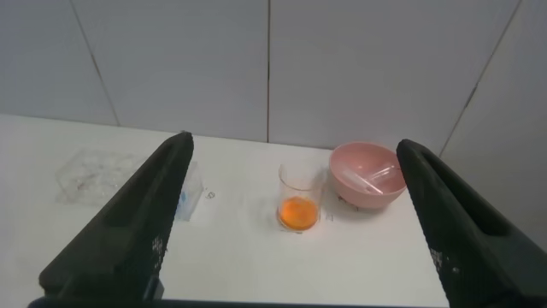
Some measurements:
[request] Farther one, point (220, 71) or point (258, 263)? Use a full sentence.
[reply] Of point (220, 71) and point (258, 263), the one farther from the camera is point (220, 71).
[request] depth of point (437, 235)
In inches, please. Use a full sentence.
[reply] Measured from the camera, point (437, 235) is 3.5 in away.
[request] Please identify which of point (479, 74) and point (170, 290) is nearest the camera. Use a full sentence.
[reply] Of point (479, 74) and point (170, 290), nearest the camera position is point (170, 290).
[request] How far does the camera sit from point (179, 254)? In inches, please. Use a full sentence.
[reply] Point (179, 254) appears at a camera distance of 17.6 in.
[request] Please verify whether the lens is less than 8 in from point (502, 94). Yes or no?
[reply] No.
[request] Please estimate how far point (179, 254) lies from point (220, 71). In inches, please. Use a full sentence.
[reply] A string stretched from point (179, 254) to point (220, 71) would measure 14.5 in.
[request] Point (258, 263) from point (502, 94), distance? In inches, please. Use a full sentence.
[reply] The estimated distance from point (502, 94) to point (258, 263) is 21.4 in.
